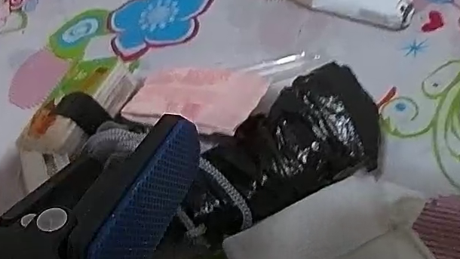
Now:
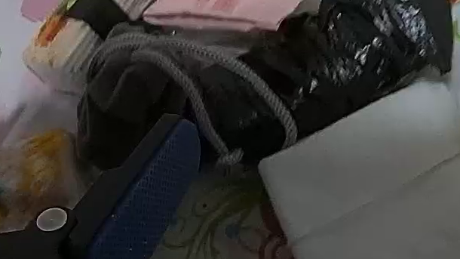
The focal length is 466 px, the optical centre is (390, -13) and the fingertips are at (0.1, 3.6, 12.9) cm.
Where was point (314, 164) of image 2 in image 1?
[267, 241]
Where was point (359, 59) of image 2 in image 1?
[301, 159]
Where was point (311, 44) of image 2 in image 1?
[263, 143]
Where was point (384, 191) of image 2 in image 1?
out of view
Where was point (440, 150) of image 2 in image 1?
[367, 231]
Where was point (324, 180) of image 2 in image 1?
[275, 253]
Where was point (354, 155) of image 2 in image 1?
[299, 234]
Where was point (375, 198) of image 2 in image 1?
out of view
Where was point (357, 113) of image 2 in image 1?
[301, 201]
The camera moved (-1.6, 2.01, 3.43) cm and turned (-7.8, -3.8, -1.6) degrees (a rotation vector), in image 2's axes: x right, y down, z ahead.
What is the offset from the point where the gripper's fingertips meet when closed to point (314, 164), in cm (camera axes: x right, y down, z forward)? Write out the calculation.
Same point in image 1: (267, 241)
Lens distortion: too large to triangulate
Depth: about 13.8 cm
Right of the camera: about -2.4 cm
Down from the camera: about 5.6 cm
From the fingertips = (right, down, depth) - fingertips = (-2.4, 5.6, 13.8) - (0.1, 3.6, 12.9) = (-2.5, 2.0, 0.9) cm
Between the fingers? no
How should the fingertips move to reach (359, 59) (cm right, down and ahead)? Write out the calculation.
Same point in image 1: (301, 159)
Lens distortion: too large to triangulate
Depth: about 16.3 cm
Right of the camera = (x - centre x) * depth / focal length = (359 - 390) * 16.3 / 466 = -1.1 cm
Down from the camera = (y - centre y) * depth / focal length = (59 - (-13)) * 16.3 / 466 = 2.5 cm
From the fingertips = (right, down, depth) - fingertips = (-1.1, 2.5, 16.3) - (0.1, 3.6, 12.9) = (-1.2, -1.1, 3.4) cm
Between the fingers? no
